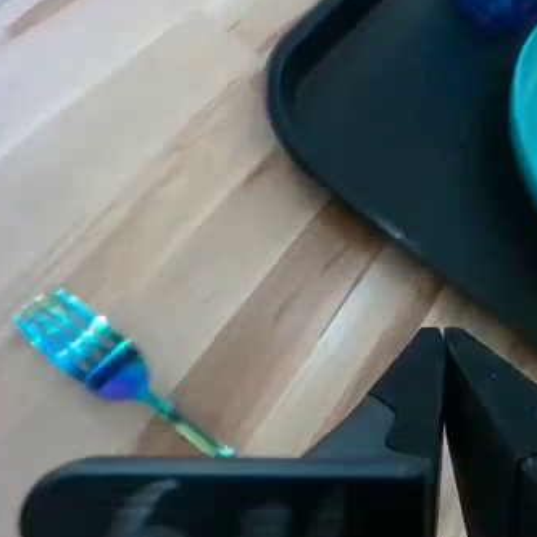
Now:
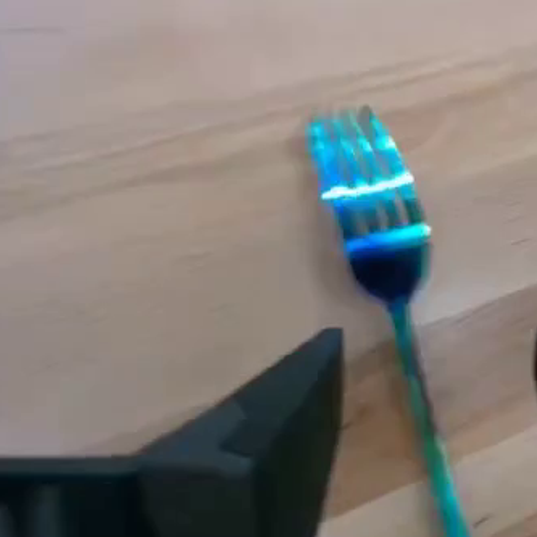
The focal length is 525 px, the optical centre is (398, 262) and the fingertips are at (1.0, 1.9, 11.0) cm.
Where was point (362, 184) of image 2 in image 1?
[71, 343]
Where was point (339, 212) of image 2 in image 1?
[68, 367]
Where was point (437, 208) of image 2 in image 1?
[138, 317]
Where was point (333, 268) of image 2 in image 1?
[91, 395]
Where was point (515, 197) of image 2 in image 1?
[188, 273]
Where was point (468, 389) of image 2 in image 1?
[229, 402]
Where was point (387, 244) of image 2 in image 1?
[107, 366]
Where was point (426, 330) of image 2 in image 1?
[178, 389]
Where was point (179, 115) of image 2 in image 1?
out of view
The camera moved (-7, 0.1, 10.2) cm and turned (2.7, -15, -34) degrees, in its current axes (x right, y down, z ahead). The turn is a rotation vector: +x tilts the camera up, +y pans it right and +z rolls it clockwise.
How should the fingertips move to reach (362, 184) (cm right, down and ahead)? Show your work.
Same point in image 1: (71, 343)
Lens distortion: small
Without the rotation = (71, 343) rotated by (-2.7, 15, 34) degrees = (234, 219)
Parallax in x = 234 - 362 = -128 px
Pixels from centre = 234 - 398 = -164 px
Depth = (focal length * move right - pixels from centre * move ahead) / parallax = (525 * (-7) - (-164) * 10.2) / (-128) = (-3675 - (-1672.8)) / (-128) = -2002.2 / (-128) = 15.6 cm
Right of the camera = (x - centre x) * depth / focal length = (362 - 398) * 15.6 / 525 = -1.1 cm
Down from the camera = (y - centre y) * depth / focal length = (184 - 262) * 15.6 / 525 = -2.3 cm
From the fingertips = (right, down, depth) - fingertips = (-1.1, -2.3, 15.6) - (1.0, 1.9, 11.0) = (-2.1, -4.2, 4.6) cm
Is that point where the fingertips would close? no
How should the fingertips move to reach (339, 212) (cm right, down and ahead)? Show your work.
Same point in image 1: (68, 367)
Lens distortion: small
Without the rotation = (68, 367) rotated by (-2.7, 15, 34) degrees = (221, 235)
Parallax in x = 221 - 339 = -118 px
Pixels from centre = 221 - 398 = -177 px
Depth = (focal length * move right - pixels from centre * move ahead) / parallax = (525 * (-7) - (-177) * 10.2) / (-118) = (-3675 - (-1805.4)) / (-118) = -1869.6 / (-118) = 15.8 cm
Right of the camera = (x - centre x) * depth / focal length = (339 - 398) * 15.8 / 525 = -1.8 cm
Down from the camera = (y - centre y) * depth / focal length = (212 - 262) * 15.8 / 525 = -1.5 cm
From the fingertips = (right, down, depth) - fingertips = (-1.8, -1.5, 15.8) - (1.0, 1.9, 11.0) = (-2.8, -3.4, 4.8) cm
Is that point where the fingertips would close? no
